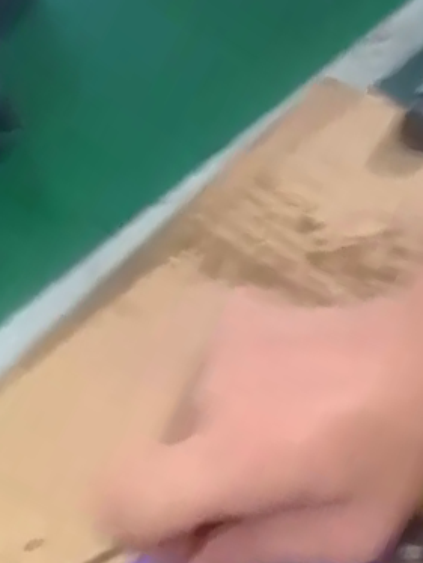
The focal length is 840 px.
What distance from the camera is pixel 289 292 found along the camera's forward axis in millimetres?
483

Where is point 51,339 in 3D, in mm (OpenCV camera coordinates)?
(-84, 31, 460)

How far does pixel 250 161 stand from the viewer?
543 millimetres

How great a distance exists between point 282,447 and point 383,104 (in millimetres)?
369

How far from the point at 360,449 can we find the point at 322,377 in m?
0.026

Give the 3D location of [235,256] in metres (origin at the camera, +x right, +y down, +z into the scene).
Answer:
(0.015, -0.015, 0.503)

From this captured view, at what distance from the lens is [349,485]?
0.263m

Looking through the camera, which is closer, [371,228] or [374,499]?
[374,499]

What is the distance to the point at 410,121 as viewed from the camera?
53.2 centimetres

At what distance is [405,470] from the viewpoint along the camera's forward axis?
0.868 ft

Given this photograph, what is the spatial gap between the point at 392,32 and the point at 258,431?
43.9 centimetres

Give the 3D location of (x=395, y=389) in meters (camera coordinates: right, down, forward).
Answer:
(0.060, 0.035, 0.267)

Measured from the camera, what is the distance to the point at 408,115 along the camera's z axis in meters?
0.530

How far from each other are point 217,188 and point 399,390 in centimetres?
28.5

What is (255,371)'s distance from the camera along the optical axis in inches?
10.77

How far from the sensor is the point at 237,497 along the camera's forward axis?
25.5 centimetres

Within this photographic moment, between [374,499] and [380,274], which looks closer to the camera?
[374,499]

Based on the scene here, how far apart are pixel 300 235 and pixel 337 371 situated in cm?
25.1

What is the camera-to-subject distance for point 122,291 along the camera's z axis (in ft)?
1.576

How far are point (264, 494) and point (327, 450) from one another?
0.024 meters
